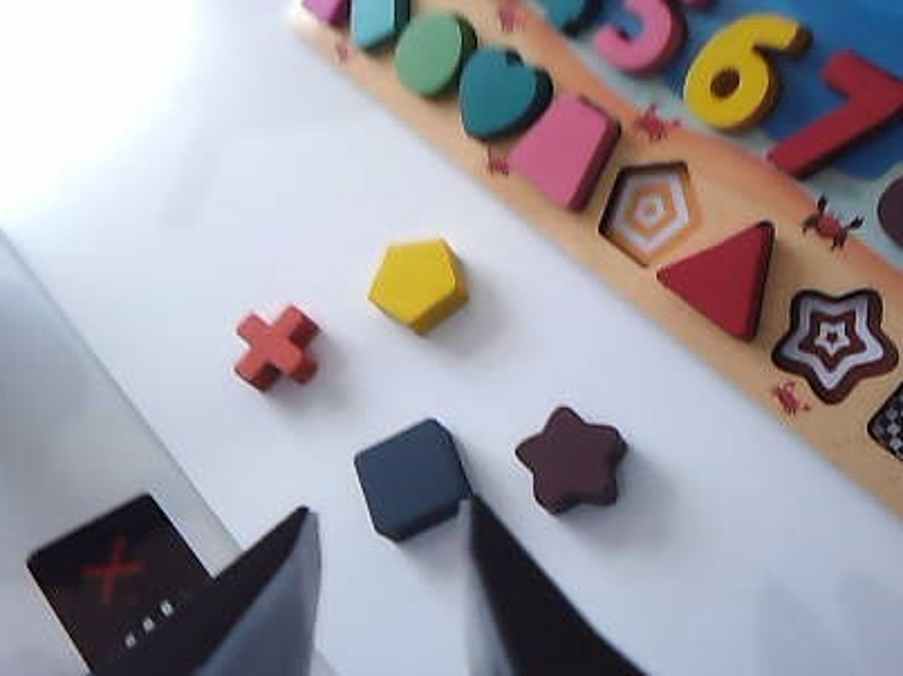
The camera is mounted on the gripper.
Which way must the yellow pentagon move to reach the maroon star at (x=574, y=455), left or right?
Right
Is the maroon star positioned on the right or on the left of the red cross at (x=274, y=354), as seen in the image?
Right
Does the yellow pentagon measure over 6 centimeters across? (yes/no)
No
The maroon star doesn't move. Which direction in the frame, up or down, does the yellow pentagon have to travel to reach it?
Down
